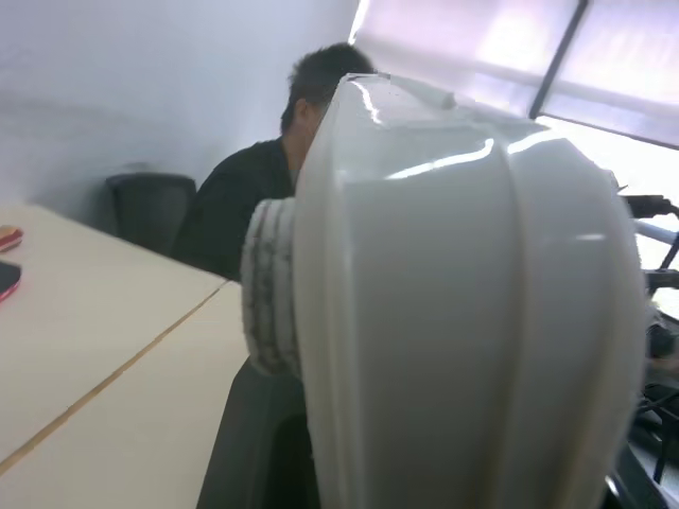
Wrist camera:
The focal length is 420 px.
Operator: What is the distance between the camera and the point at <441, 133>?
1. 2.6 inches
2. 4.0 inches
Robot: 1
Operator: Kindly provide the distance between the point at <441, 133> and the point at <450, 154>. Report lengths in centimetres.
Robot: 0.7 centimetres.
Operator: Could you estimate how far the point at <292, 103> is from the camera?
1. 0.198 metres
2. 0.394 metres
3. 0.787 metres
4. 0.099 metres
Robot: 3
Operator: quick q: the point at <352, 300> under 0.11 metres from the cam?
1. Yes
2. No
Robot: 1
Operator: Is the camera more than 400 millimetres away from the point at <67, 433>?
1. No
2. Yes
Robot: 1
